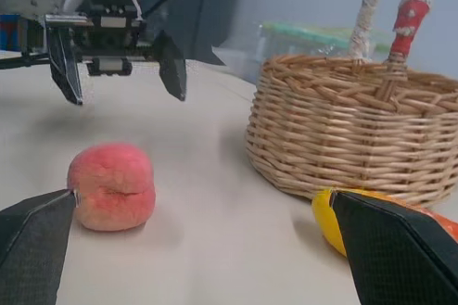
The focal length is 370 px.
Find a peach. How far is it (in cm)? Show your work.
Pixel: (112, 187)
Edges: (106, 143), (115, 231)
Span in the image = √((115 - 106)² + (231 - 143)²) = 88 px
True span ≈ 5.8 cm
Depth = focal length · true span / span in the image = 370 · 5.8 / 88 = 24.4 cm
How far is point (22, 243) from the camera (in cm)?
6.7
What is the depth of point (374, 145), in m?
0.283
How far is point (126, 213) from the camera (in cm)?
23.9
